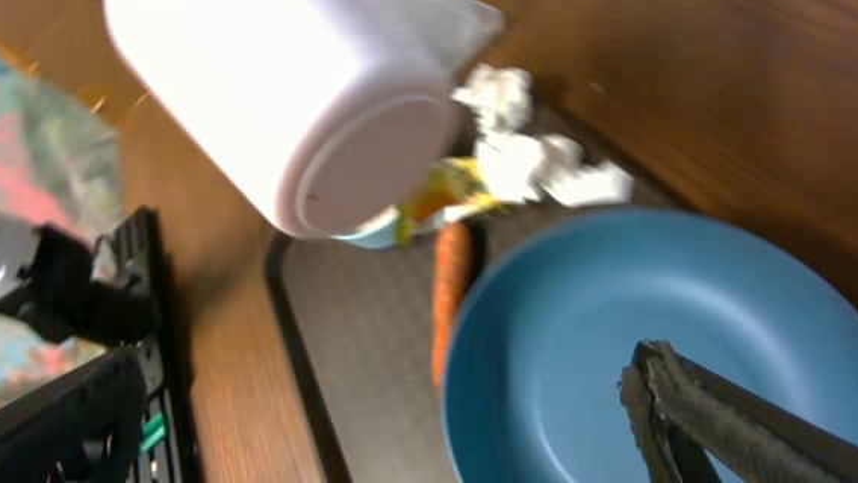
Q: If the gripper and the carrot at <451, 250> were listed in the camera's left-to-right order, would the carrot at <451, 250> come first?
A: no
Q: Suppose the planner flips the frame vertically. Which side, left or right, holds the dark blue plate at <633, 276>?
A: right
